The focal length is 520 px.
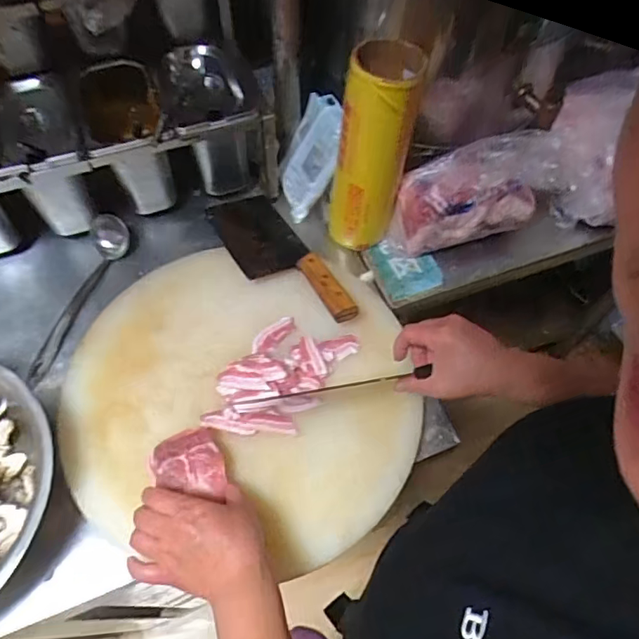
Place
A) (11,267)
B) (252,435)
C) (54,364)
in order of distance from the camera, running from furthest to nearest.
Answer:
1. (11,267)
2. (54,364)
3. (252,435)

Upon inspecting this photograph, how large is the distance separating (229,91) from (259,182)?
145 mm

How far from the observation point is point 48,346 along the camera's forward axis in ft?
2.184

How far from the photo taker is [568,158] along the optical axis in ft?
2.286

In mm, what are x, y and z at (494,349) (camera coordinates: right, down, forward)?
(168, 29, 497)

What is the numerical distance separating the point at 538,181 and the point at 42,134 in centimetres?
64.2

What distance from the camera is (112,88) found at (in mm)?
761

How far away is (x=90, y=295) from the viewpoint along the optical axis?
0.723 meters

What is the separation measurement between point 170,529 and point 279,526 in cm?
12.6

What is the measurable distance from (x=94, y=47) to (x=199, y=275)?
1.066 ft

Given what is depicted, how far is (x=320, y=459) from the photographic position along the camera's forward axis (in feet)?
1.886

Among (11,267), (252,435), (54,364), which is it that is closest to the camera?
(252,435)

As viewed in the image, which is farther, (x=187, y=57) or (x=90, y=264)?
(x=90, y=264)

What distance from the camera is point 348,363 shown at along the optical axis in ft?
2.039

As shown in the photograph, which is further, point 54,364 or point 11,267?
point 11,267

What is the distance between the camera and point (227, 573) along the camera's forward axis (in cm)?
43.5

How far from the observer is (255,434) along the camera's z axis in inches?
22.74

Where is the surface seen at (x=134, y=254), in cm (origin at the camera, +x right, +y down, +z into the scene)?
(-26.9, -9.4, 75.4)

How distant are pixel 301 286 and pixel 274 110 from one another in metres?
0.239

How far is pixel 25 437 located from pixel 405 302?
498mm

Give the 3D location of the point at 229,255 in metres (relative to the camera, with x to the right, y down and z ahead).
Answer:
(-0.121, -0.086, 0.701)

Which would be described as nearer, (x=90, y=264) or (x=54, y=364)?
(x=54, y=364)

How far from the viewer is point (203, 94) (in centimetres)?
68.6
